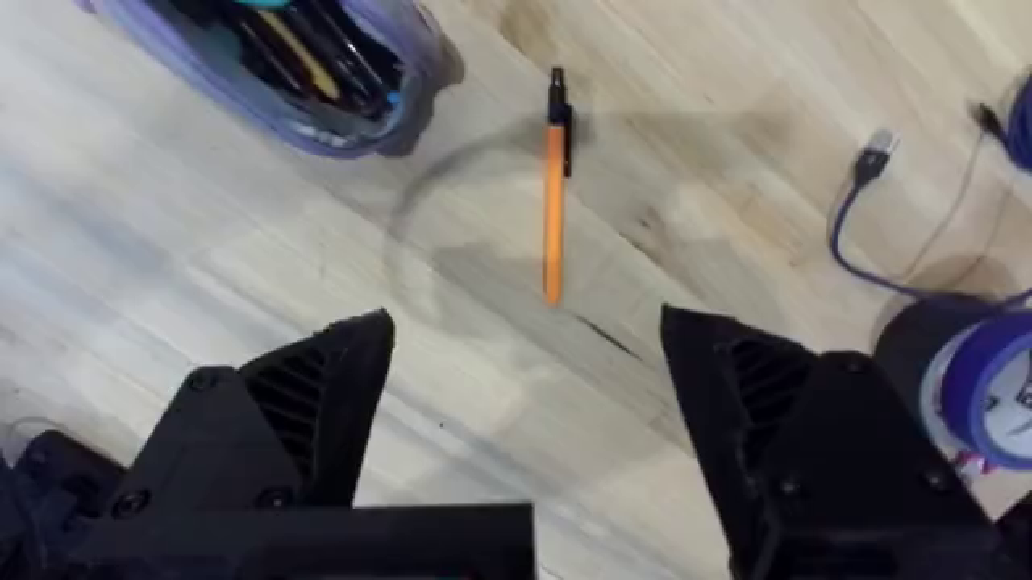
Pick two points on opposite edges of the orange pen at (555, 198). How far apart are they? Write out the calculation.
Real size ≈ 14.4 cm
Endpoints: (551, 305), (562, 70)
Size in the image = √((562 − 551)² + (305 − 70)²) = 235 px
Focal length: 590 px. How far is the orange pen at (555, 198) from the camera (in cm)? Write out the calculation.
Distance = focal length × real size ÷ size in the image = 590 × 14.4 ÷ 235 = 36.2 cm
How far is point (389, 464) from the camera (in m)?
0.41
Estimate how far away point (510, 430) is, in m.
0.41
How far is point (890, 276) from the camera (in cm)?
39.4
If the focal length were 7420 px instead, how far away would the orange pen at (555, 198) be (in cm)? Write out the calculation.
Distance = focal length × real size ÷ size in the image = 7420 × 14.4 ÷ 235 = 454.7 cm
